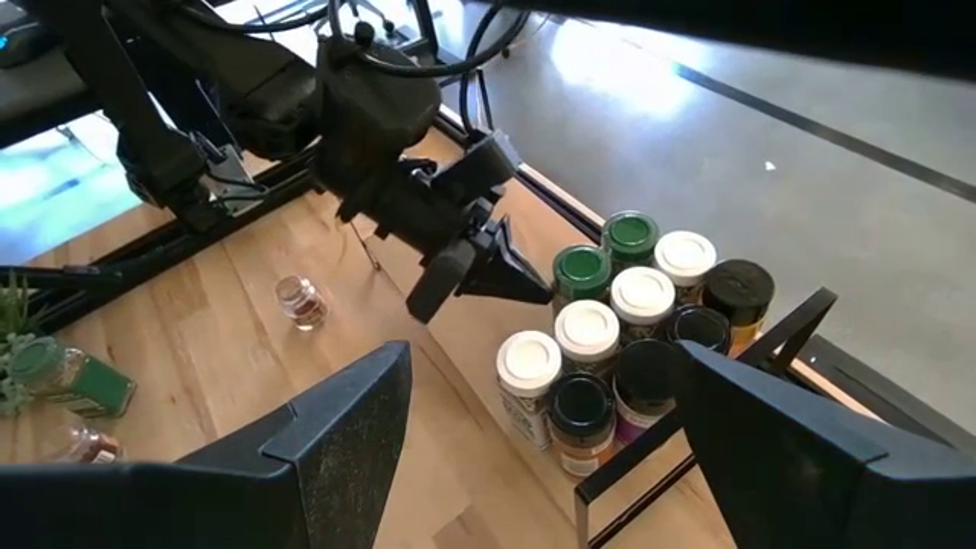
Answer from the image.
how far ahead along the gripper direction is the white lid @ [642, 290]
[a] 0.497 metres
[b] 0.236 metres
b

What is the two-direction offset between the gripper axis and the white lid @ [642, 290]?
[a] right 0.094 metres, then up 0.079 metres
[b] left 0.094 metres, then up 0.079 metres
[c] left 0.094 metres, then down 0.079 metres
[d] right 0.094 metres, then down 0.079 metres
d

